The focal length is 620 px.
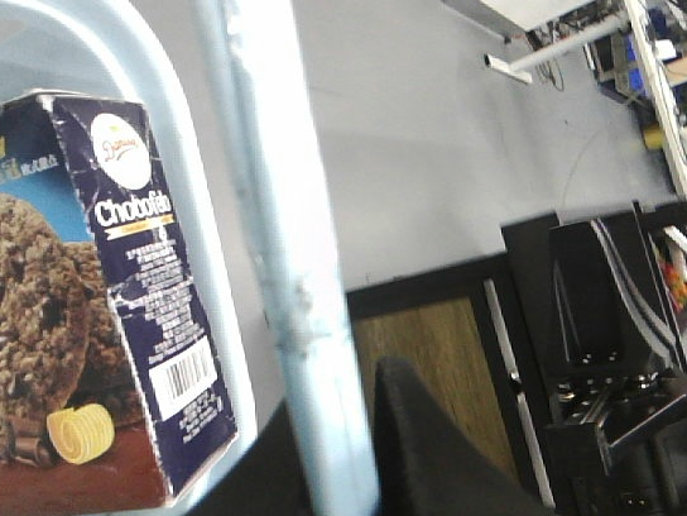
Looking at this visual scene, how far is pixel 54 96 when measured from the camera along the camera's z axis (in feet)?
0.53

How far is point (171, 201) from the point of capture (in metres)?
0.20

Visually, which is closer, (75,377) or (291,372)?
(291,372)

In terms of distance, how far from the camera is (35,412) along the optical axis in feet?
0.61

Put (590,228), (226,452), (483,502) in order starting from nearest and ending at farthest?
1. (483,502)
2. (226,452)
3. (590,228)

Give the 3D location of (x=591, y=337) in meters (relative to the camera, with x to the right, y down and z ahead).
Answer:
(0.129, 0.041, 0.324)

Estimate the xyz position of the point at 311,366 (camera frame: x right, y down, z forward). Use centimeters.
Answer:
(-0.4, 1.3, 7.5)

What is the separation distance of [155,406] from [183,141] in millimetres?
90

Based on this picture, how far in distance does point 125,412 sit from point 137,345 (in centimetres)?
1.9

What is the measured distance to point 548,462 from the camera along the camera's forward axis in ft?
0.98

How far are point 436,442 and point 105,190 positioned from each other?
0.413 feet

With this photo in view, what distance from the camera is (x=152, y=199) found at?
0.19 metres

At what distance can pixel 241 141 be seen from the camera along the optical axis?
69mm

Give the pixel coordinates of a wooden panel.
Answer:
(441, 361)

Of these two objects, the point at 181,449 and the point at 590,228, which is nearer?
the point at 181,449

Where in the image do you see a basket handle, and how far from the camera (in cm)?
[278,197], 7.1 cm

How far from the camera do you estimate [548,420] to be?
32.1 centimetres

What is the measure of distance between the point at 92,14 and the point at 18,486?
14.6 centimetres

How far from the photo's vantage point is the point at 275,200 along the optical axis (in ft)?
0.23
